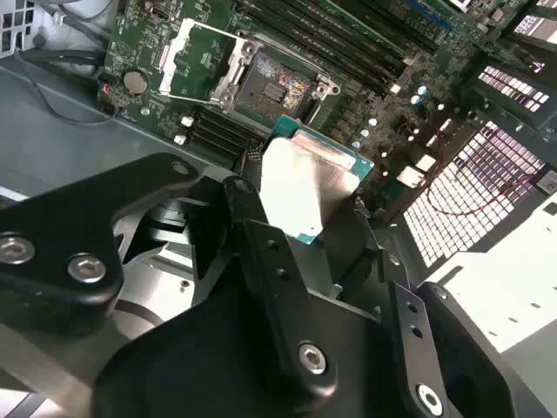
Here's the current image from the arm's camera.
**Question:** Find the distance between pixel 322,334 and the camera.
**Answer:** The distance between the lens and pixel 322,334 is 6.7 centimetres.

**Question:** What distance is there between pixel 195,76 and pixel 292,200?
**Answer:** Measured point to point, pixel 195,76 and pixel 292,200 are 20.8 centimetres apart.

**Question:** Which object has the greater depth, pixel 159,186 or pixel 86,114?
**Answer:** Ranking pixel 159,186 and pixel 86,114 by depth, the farther comes out as pixel 86,114.

**Question:** whats closer to the camera pixel 409,70 or pixel 292,200
**Answer:** Measured from the camera, the closer of pixel 409,70 and pixel 292,200 is pixel 292,200.

**Question:** Does the camera see pixel 298,340 at a greater distance than pixel 195,76? (yes/no)
**Answer:** no

**Question:** Q: distance between pixel 322,334 and pixel 159,186?
**Answer:** Taking depth into account, pixel 322,334 and pixel 159,186 are 5.5 centimetres apart.

**Question:** Measure how far pixel 86,114 and pixel 409,70 are from each other.
**Answer:** Taking depth into account, pixel 86,114 and pixel 409,70 are 28.6 centimetres apart.

